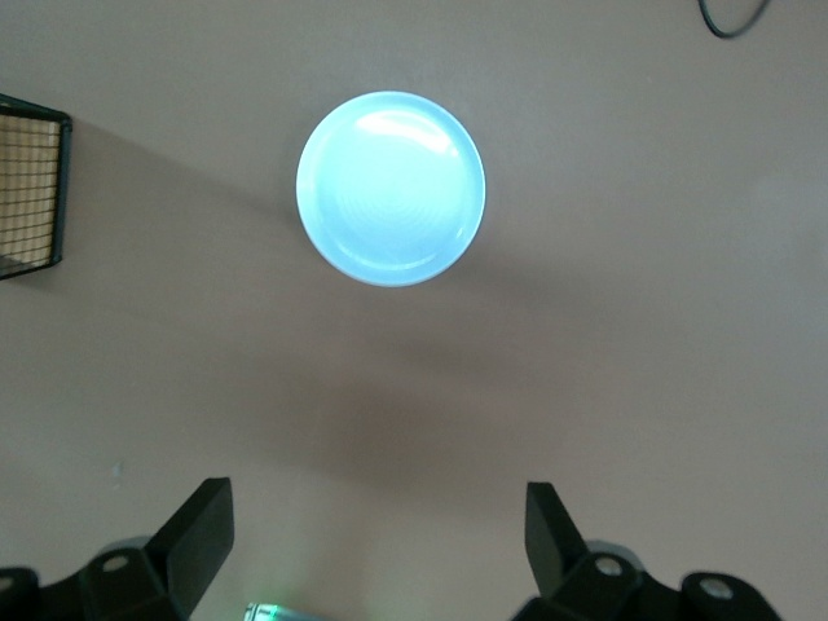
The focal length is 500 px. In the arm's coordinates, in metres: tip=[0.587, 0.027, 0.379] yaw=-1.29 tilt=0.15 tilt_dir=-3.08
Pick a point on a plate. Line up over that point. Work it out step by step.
Plate: at (390, 175)
Going straight down, the gripper lands at: (414, 276)
Error right in the picture ≈ -0.023 m
Error up in the picture ≈ 0.101 m
Picture right, in the arm's axes = (cos(yaw), sin(yaw)) = (cos(-1.29), sin(-1.29)) = (0.277, -0.961)
Picture up, in the arm's axes = (-sin(yaw), cos(yaw)) = (0.961, 0.277)
Move = error right * picture right + error up * picture up = -0.023 * (0.277, -0.961) + 0.101 * (0.961, 0.277) = (0.091, 0.050) m
Target = tip + move = (0.587, 0.027) + (0.091, 0.050) = (0.678, 0.077) m
Distance to move = sqrt(0.091^2 + 0.050^2) = 0.104 m
Lined up before the move (within 0.02 m)? 0.104 >= 0.02, so no
